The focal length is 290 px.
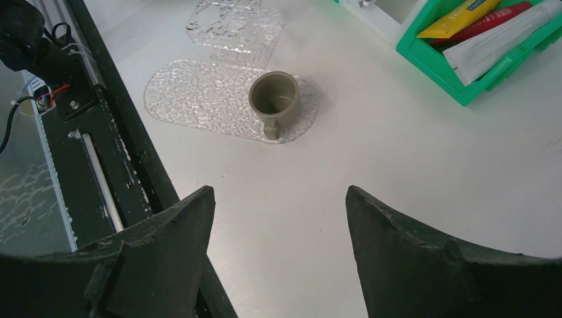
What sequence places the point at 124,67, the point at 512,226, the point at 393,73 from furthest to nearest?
the point at 124,67
the point at 393,73
the point at 512,226

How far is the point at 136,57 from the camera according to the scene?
51.5cm

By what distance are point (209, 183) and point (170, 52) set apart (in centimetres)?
26.1

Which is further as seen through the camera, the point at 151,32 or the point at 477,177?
the point at 151,32

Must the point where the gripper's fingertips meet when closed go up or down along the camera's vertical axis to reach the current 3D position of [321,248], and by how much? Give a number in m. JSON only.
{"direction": "down", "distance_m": 0.091}

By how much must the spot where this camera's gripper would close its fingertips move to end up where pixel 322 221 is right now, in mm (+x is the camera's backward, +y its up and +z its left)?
(-205, -61, -50)

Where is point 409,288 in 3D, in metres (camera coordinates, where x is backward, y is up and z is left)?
(-0.077, -0.035, -0.034)

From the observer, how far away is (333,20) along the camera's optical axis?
45.9 cm

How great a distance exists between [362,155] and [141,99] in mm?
371

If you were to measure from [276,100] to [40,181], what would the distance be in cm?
40.1

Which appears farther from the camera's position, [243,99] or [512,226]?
[243,99]

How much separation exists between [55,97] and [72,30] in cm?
16.1

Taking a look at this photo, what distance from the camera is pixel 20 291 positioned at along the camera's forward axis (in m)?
0.042

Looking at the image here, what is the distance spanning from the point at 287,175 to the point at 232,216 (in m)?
0.092

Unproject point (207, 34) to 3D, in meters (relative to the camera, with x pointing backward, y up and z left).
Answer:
(-0.400, 0.175, 0.107)

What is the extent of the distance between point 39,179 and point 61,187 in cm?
5.0

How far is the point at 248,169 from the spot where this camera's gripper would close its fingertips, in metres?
0.252

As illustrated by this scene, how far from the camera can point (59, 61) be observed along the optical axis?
0.482m

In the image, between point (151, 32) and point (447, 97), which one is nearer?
point (447, 97)

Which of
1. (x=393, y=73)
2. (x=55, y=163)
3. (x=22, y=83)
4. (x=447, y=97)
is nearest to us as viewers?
(x=447, y=97)

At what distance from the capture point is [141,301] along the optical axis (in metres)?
0.070

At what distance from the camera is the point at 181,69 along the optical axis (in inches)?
18.99

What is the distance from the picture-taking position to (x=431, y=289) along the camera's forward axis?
0.066m

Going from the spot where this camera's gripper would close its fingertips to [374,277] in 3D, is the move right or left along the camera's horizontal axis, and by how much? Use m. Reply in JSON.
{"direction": "right", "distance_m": 0.035}

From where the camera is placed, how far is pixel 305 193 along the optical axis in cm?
37.1

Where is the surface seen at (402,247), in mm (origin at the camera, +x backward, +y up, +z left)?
(-81, -25, -34)

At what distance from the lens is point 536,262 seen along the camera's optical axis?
1.68 inches
